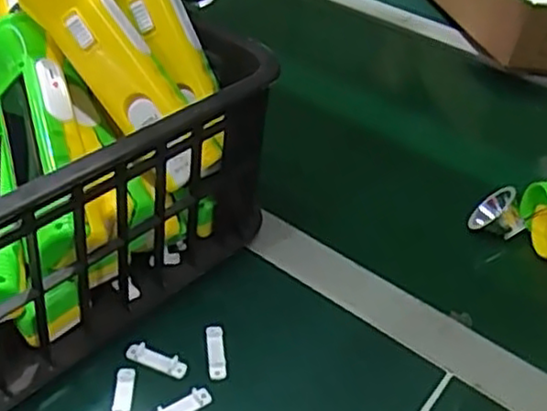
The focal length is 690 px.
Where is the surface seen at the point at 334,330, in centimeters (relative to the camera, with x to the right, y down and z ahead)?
(3.9, 8.0, 45.9)

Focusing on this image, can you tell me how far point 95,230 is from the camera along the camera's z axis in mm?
378

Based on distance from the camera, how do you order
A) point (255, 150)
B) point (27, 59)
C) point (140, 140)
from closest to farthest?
point (140, 140) → point (27, 59) → point (255, 150)

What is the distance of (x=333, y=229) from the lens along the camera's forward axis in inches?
21.51

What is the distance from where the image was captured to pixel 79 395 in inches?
15.50

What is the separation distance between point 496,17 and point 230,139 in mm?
475

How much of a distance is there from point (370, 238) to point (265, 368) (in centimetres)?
16.8

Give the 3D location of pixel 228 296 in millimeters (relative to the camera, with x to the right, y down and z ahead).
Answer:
(-30, 59, 459)

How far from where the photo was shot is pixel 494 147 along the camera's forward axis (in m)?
0.804

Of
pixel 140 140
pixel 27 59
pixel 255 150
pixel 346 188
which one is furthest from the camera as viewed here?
pixel 346 188

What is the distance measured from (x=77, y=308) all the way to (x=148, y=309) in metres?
0.049

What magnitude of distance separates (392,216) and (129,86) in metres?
0.241

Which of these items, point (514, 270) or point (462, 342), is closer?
point (462, 342)

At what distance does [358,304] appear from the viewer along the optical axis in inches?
18.79

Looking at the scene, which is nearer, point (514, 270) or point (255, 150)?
point (255, 150)

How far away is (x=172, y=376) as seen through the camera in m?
0.409

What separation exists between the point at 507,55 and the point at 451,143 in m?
0.118

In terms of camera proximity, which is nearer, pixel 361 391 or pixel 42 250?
pixel 42 250

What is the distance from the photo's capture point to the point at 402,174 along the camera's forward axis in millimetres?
552

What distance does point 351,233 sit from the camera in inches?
21.57

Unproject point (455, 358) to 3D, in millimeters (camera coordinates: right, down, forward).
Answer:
(112, 94, 444)

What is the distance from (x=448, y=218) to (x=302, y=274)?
141 millimetres

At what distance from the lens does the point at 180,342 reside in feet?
1.376
